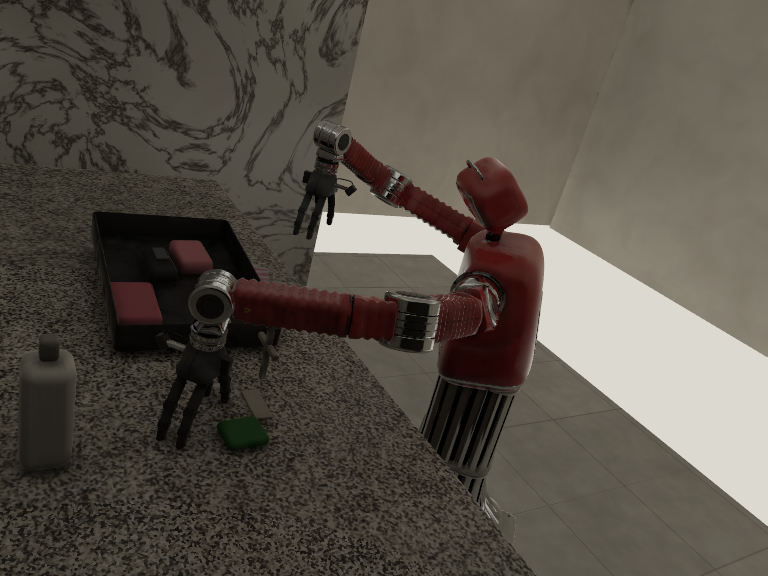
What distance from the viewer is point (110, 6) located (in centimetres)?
204.6

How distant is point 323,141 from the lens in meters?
1.59

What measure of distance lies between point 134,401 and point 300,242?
169.9 cm

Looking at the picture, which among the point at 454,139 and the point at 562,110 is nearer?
the point at 454,139

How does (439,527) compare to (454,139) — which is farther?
(454,139)

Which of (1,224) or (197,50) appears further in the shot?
(197,50)

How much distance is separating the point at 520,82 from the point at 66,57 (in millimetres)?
4000

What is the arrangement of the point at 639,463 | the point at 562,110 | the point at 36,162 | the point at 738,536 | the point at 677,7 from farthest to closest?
the point at 562,110 → the point at 677,7 → the point at 639,463 → the point at 738,536 → the point at 36,162

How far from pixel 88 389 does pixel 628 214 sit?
5095 millimetres

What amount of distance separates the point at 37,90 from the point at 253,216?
877 millimetres

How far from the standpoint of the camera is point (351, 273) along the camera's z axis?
404.6cm

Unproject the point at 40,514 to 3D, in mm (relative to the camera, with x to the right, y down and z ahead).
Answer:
(-471, 311, 887)

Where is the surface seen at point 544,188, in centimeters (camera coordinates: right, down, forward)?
(149.2, -92.5, 601.3)

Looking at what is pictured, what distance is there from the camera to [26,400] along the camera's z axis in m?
0.89

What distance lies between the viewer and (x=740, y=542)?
2.58 meters

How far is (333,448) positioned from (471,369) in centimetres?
51.6

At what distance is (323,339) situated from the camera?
4.951 feet

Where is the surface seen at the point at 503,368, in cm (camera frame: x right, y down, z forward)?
(28.6, 19.3, 154.9)

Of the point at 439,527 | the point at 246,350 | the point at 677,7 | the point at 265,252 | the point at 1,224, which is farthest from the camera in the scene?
the point at 677,7

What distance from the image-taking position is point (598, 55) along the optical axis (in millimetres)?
5567

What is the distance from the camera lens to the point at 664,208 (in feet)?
16.98

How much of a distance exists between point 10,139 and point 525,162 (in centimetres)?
445.6

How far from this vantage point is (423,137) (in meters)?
5.10
